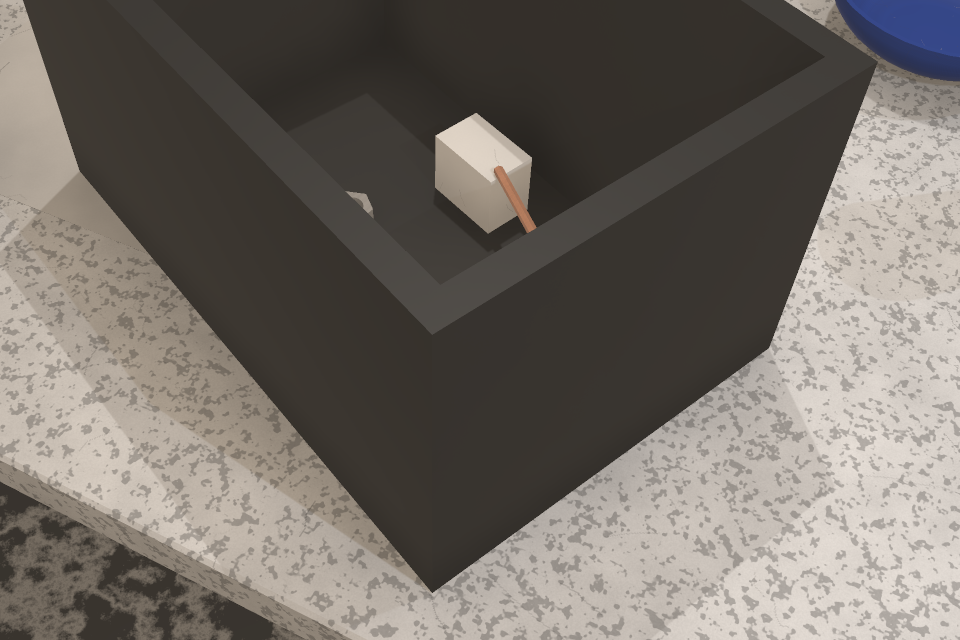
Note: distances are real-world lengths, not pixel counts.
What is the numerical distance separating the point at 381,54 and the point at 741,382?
285mm

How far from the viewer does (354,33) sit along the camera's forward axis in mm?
650

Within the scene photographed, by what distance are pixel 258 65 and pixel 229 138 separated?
24.6 centimetres

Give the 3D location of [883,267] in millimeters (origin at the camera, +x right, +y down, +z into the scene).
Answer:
(202, -26, 580)

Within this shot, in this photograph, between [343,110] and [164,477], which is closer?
[164,477]

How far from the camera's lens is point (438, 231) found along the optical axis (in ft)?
1.906

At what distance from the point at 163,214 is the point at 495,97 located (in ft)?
0.620

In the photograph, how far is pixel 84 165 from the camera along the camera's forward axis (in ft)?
1.926

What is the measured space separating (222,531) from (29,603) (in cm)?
96.2

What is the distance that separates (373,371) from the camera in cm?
38.7

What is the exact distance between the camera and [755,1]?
0.432 meters

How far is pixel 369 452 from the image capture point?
437mm

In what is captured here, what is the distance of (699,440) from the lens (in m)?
0.513

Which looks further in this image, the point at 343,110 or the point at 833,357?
the point at 343,110

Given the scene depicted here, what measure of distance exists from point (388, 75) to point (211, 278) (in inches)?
8.16

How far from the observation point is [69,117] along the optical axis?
1.839ft

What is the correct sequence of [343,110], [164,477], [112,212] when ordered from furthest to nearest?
[343,110], [112,212], [164,477]

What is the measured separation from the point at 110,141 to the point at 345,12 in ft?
0.566

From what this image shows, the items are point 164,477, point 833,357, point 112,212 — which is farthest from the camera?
point 112,212

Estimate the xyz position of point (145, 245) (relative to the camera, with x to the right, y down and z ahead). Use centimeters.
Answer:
(-16.3, -3.6, 56.6)

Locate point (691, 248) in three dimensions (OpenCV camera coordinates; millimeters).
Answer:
(75, -25, 411)

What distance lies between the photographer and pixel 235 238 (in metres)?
0.439
